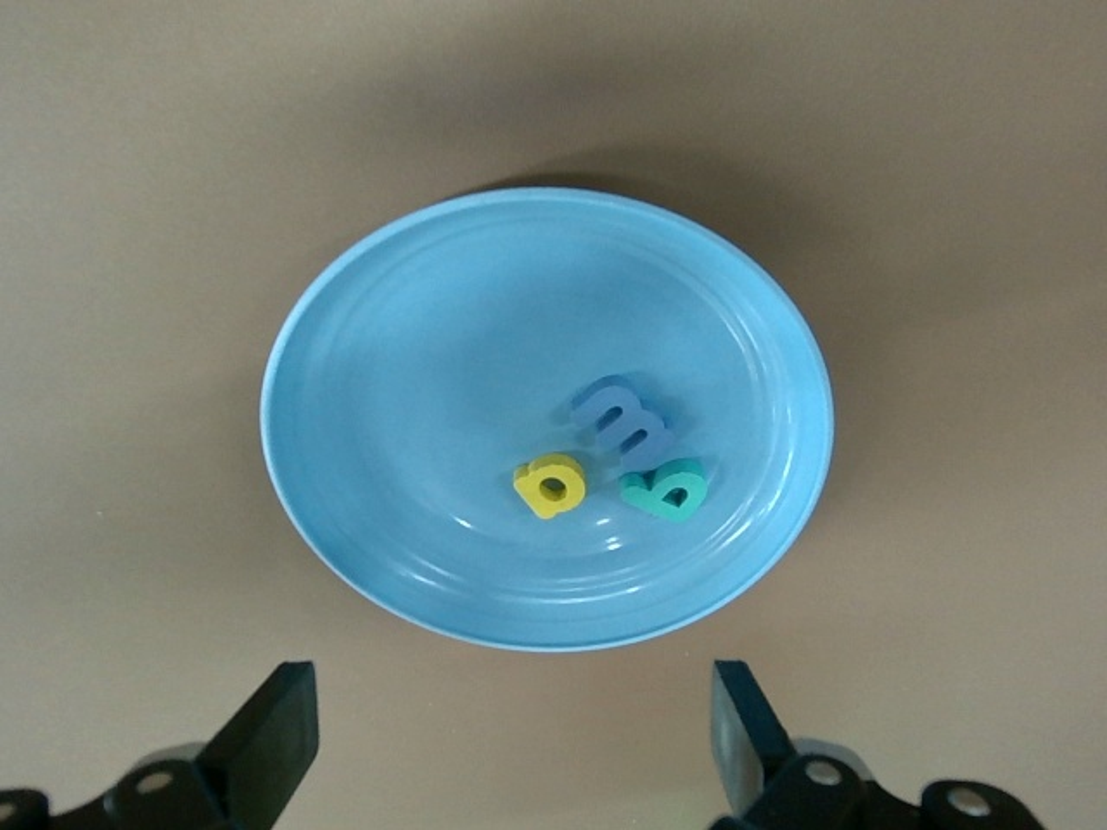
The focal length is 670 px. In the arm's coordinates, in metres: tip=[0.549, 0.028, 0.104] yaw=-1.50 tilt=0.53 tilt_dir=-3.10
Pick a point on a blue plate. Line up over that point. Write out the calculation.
Blue plate: pixel (433, 358)
Where the gripper would land: (533, 430)
Offset right in the image ≈ -0.034 m
Offset up in the image ≈ 0.030 m
Image right, in the arm's axes = (cos(yaw), sin(yaw)) = (cos(-1.50), sin(-1.50)) = (0.071, -0.997)
Image up, in the arm's axes = (-sin(yaw), cos(yaw)) = (0.997, 0.071)
Move = offset right × image right + offset up × image up = -0.034 × (0.071, -0.997) + 0.030 × (0.997, 0.071) = (0.027, 0.036) m
Target = tip + move = (0.549, 0.028) + (0.027, 0.036) = (0.576, 0.064) m
Length of the move = √(0.027² + 0.036²) = 0.045 m
Already lined up (within 0.02 m)? 0.045 ≥ 0.02, so no
